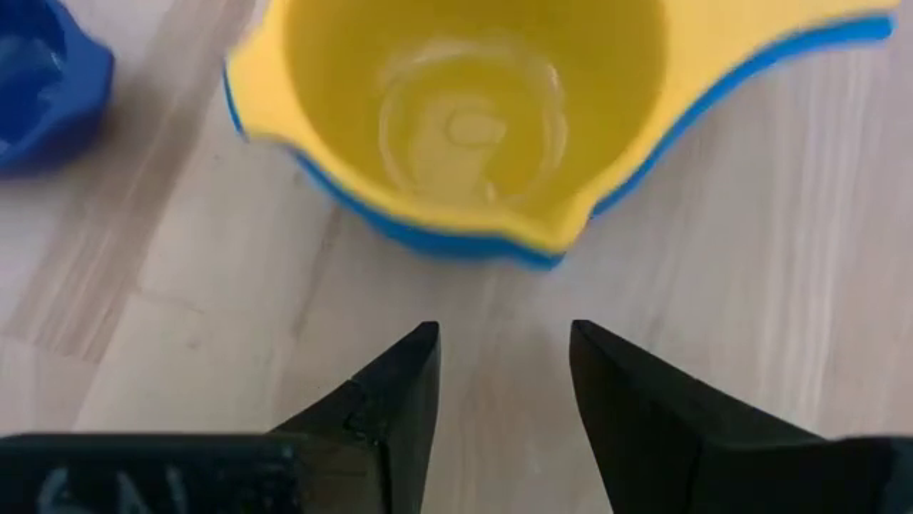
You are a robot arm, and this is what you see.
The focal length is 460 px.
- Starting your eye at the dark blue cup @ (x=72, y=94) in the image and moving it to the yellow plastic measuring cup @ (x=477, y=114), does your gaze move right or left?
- right
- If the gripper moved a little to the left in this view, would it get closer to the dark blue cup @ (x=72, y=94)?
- yes
